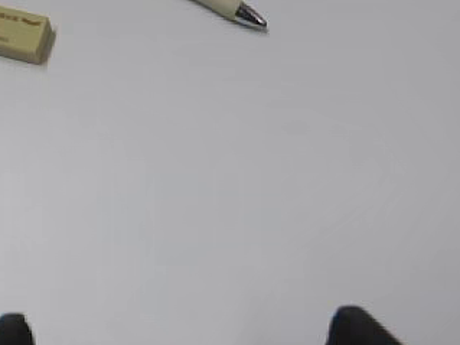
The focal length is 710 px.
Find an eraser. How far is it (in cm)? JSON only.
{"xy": [13, 33], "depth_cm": 34.1}
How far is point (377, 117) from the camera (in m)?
0.35
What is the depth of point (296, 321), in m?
0.31
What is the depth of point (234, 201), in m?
0.33
